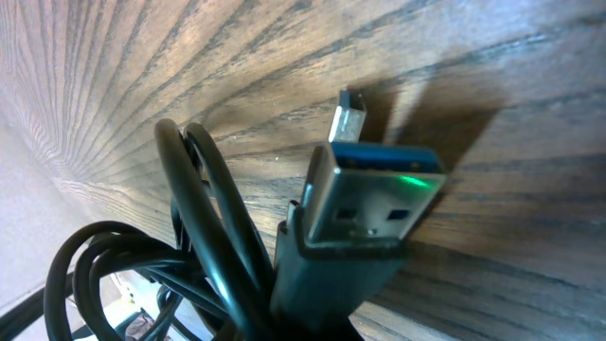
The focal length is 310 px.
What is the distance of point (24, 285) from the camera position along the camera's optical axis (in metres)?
0.69

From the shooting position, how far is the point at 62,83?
195mm

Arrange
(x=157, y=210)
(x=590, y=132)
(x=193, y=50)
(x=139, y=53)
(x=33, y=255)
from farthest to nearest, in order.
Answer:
(x=33, y=255) > (x=157, y=210) > (x=139, y=53) > (x=193, y=50) > (x=590, y=132)

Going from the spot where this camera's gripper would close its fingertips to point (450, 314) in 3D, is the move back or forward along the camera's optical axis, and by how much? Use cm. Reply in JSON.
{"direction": "back", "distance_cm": 2.8}

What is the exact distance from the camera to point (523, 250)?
49 millimetres

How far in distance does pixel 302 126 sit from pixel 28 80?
318 mm

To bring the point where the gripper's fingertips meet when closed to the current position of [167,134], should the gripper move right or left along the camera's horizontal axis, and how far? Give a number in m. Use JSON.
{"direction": "left", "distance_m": 0.030}

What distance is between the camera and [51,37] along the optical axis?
0.524 feet

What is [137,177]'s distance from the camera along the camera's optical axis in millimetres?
182

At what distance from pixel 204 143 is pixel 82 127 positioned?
194mm

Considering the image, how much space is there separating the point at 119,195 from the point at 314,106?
243 mm

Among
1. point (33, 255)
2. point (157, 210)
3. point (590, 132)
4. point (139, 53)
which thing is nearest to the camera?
point (590, 132)

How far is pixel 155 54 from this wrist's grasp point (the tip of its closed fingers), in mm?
84

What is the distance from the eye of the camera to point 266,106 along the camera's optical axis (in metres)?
0.07

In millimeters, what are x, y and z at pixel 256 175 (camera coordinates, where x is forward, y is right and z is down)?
(92, -13, 2)

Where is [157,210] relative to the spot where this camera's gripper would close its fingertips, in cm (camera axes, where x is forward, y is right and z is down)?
(9.7, -8.9, -0.9)

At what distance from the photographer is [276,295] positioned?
57mm

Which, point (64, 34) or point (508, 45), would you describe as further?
point (64, 34)

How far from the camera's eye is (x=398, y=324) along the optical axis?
3.19 inches

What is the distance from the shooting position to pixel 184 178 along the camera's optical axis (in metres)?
0.06

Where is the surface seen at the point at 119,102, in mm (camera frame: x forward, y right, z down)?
(139, -83, -30)

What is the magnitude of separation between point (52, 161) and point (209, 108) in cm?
56.5

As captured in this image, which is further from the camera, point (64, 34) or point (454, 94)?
point (64, 34)

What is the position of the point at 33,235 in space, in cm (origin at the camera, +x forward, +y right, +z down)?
(71.2, -62.5, 15.6)

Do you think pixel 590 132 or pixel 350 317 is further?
pixel 350 317

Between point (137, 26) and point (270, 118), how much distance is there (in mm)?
58
